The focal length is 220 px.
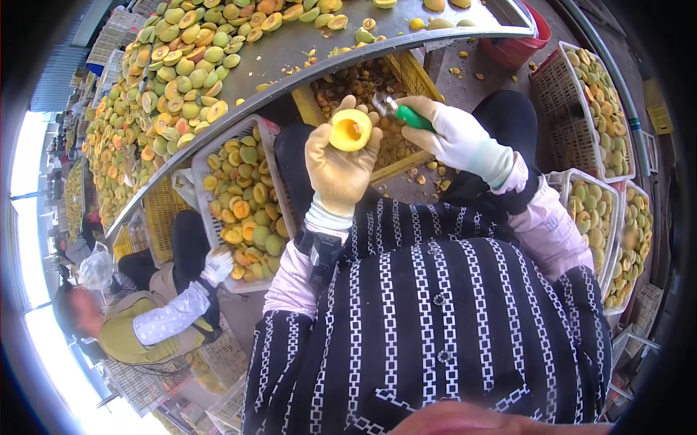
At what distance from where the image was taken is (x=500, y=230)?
0.318 metres

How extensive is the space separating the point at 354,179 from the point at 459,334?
0.742 feet

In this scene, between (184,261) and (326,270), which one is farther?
(184,261)

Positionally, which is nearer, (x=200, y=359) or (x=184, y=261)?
(x=184, y=261)

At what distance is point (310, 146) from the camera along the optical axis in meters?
0.261

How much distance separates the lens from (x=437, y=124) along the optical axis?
22.2cm

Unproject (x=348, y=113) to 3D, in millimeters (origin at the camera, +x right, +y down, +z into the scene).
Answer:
(4, -135, 264)

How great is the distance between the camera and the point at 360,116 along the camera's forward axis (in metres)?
0.265

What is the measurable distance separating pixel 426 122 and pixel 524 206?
155 mm

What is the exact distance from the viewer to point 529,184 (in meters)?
0.189

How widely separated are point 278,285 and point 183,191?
0.754 meters

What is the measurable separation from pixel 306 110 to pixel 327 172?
15.34 inches

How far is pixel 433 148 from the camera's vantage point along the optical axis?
0.234 m

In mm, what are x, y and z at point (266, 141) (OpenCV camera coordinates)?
(-229, -222, 584)

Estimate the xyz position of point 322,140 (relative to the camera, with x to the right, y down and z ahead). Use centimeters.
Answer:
(-2.9, -9.7, 26.3)

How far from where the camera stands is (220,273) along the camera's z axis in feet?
2.185

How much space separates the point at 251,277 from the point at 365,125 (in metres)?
0.682

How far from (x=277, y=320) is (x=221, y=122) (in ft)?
1.459

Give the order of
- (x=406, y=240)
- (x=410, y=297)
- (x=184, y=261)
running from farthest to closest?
(x=184, y=261), (x=406, y=240), (x=410, y=297)

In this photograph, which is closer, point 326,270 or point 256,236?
point 326,270

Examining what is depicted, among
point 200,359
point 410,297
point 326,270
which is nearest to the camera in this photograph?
point 410,297

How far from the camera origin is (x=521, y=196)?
19.8 centimetres

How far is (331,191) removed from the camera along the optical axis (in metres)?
0.284
